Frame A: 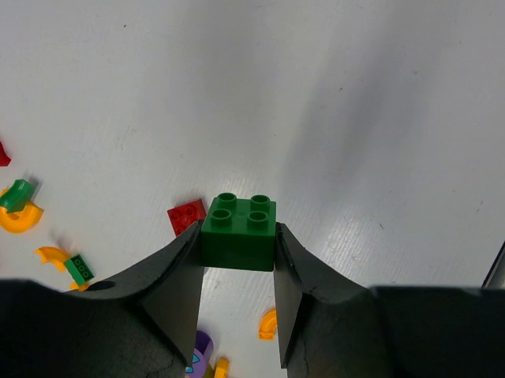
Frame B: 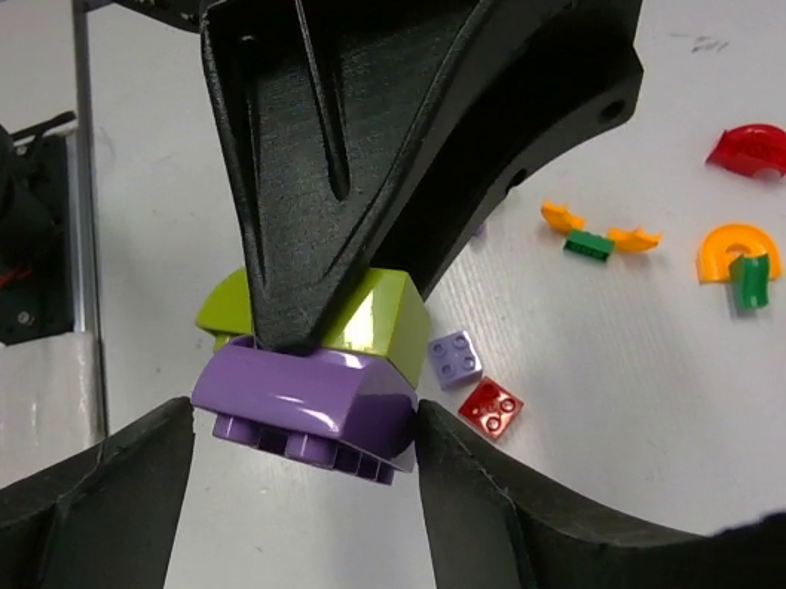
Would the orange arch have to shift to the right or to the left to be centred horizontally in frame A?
Right.

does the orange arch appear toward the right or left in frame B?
Right.

